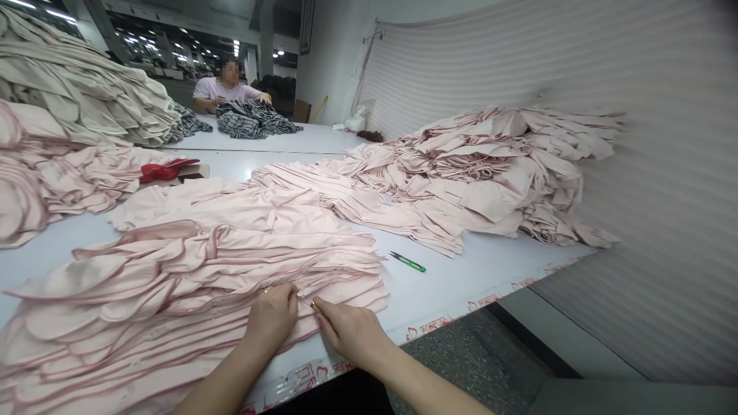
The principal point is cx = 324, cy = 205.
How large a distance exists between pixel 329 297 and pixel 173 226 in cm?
37.3

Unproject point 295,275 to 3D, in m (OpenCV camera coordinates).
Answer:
(-0.062, 0.197, 0.381)

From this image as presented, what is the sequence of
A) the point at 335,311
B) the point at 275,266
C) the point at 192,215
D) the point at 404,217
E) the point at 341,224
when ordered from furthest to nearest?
the point at 404,217 → the point at 341,224 → the point at 192,215 → the point at 275,266 → the point at 335,311

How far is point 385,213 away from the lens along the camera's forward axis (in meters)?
0.684

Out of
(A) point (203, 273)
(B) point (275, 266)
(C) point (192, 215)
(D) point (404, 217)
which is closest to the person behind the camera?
(A) point (203, 273)

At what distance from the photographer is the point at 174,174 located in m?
0.711

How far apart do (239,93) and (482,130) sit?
80.21 inches

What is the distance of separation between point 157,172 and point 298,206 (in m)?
0.559

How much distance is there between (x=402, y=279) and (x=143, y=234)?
59.5 centimetres

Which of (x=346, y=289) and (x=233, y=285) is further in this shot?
(x=346, y=289)

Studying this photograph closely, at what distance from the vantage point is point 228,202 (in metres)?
0.490

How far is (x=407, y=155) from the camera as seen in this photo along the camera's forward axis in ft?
2.898

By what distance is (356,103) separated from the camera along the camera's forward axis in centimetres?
212.3

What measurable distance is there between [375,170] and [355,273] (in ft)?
2.399

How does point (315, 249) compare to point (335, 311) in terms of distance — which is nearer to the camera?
point (335, 311)

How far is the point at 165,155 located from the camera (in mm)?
766

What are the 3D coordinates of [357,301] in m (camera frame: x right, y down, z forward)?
(0.069, 0.270, 0.379)

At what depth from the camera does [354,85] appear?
2.144 meters

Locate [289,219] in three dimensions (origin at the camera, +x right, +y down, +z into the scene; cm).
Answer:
(-10.4, 5.7, 53.0)

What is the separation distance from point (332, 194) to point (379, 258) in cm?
30.4

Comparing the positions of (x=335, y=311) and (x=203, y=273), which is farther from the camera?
(x=203, y=273)

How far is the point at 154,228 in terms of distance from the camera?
1.160 feet

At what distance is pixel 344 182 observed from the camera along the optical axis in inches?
27.05
